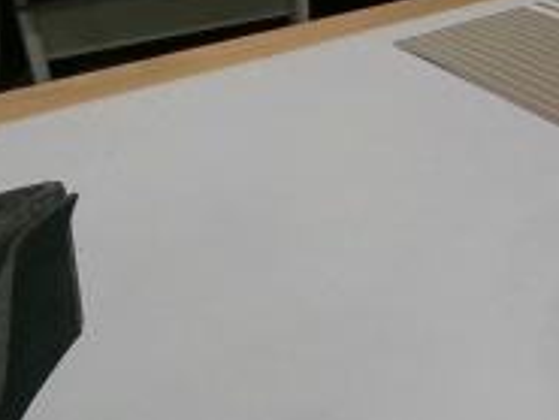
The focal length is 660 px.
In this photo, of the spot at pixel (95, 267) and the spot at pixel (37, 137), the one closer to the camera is the spot at pixel (95, 267).
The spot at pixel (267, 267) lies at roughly 29.5cm from the camera.
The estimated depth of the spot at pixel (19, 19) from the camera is 157.1cm.
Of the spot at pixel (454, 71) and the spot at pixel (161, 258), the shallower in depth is the spot at pixel (161, 258).
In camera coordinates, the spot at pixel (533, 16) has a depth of 53.7cm.
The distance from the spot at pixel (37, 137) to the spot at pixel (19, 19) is 131.6cm.
